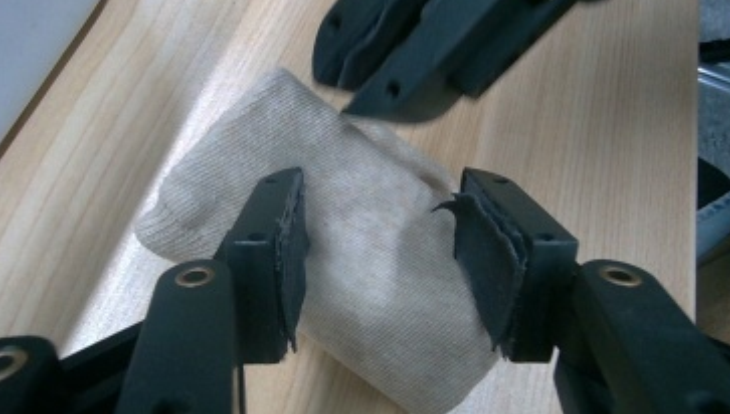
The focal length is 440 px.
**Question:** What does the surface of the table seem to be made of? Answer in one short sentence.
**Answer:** It seems to be made of light wood, or something with a wood-grain finish.

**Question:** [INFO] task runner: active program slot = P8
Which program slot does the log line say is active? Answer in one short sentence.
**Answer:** The active program slot is P8.

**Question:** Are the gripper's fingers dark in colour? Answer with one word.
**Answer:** Yes

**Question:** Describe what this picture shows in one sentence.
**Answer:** A gripper's dark jaws are on either side of a beige piece of fabric on a light wood-grain surface, with another dark gripper-like part reaching in from the top.

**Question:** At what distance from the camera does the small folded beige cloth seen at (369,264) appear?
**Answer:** Its depth is about 0.095 meters.

